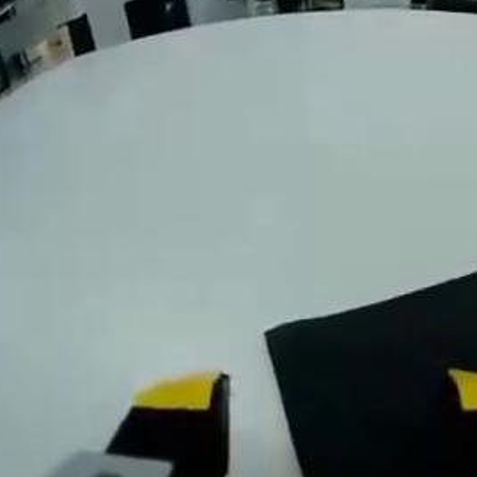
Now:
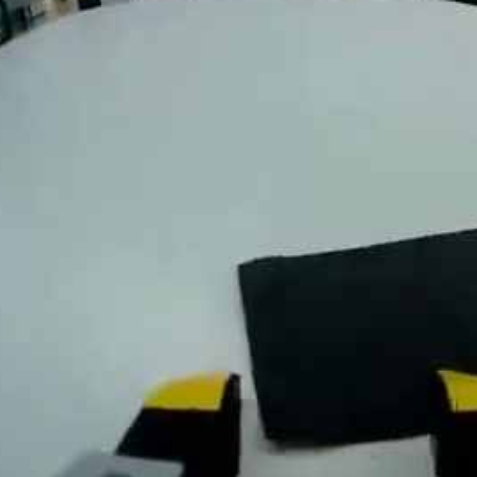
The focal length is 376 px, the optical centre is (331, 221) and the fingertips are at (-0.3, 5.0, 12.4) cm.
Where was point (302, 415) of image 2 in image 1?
[333, 460]
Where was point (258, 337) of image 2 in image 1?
[290, 398]
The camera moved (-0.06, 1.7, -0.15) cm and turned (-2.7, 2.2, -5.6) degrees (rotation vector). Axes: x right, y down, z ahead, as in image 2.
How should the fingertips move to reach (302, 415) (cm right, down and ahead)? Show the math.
Match in image 1: (333, 460)
Lens distortion: too large to triangulate
Estimated depth ≈ 12.4 cm
Right of the camera ≈ -1.0 cm
Down from the camera ≈ 7.1 cm
From the fingertips = (right, down, depth) - fingertips = (-1.0, 7.1, 12.4) - (-0.3, 5.0, 12.4) = (-0.7, 2.1, 0.0) cm
Between the fingers? no
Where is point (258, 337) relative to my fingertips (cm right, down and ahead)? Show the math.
Match in image 1: (290, 398)
Lens distortion: too large to triangulate
Estimated depth ≈ 14.8 cm
Right of the camera ≈ -3.0 cm
Down from the camera ≈ 4.8 cm
From the fingertips = (right, down, depth) - fingertips = (-3.0, 4.8, 14.8) - (-0.3, 5.0, 12.4) = (-2.7, -0.2, 2.4) cm
Between the fingers? no
